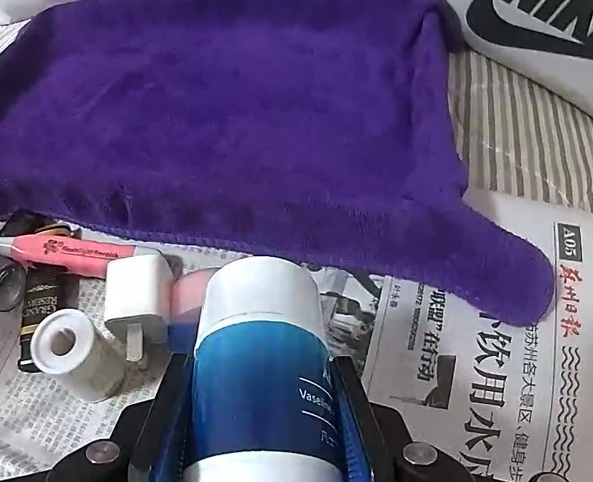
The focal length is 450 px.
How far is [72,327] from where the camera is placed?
0.509ft

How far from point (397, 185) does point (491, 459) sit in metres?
0.13

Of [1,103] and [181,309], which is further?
[1,103]

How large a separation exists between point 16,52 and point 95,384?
30.1 cm

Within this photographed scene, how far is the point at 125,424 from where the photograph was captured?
8.3 cm

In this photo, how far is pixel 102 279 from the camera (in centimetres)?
20.1

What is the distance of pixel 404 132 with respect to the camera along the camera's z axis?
0.24m

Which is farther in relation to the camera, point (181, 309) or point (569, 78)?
point (569, 78)

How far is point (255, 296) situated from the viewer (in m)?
0.11

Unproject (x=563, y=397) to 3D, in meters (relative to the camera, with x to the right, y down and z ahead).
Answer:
(0.110, 0.062, 0.152)

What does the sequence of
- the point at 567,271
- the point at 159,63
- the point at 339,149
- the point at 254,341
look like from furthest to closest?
the point at 159,63 → the point at 339,149 → the point at 567,271 → the point at 254,341

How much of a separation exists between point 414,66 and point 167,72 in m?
0.17

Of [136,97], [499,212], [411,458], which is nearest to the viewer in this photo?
[411,458]

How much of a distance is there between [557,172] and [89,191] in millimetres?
251

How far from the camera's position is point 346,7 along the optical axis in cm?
29.1

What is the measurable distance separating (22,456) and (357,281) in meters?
0.16

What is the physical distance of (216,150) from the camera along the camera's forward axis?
24.0cm

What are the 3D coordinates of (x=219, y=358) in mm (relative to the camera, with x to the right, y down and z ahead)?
(-17, 27, 98)

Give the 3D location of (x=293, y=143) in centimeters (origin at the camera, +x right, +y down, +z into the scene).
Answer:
(-0.1, -5.2, 23.9)

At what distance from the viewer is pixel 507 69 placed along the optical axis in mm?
286

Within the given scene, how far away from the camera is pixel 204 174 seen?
23.0cm

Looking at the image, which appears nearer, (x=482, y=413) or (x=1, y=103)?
(x=482, y=413)

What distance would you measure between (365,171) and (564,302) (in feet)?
0.38
